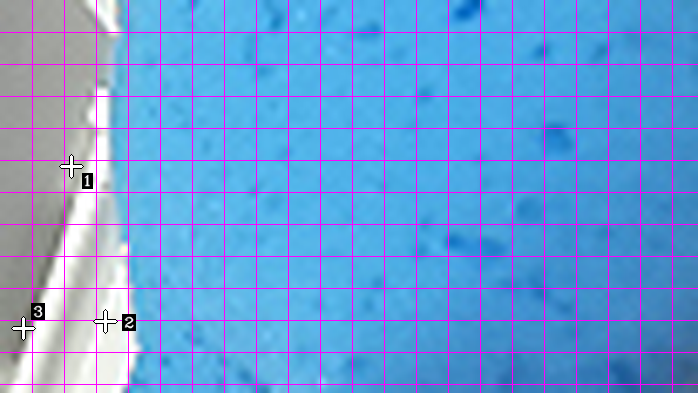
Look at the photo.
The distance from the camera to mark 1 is 28 centimeters.
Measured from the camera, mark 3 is 29 centimeters away.
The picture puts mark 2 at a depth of 28 centimeters.
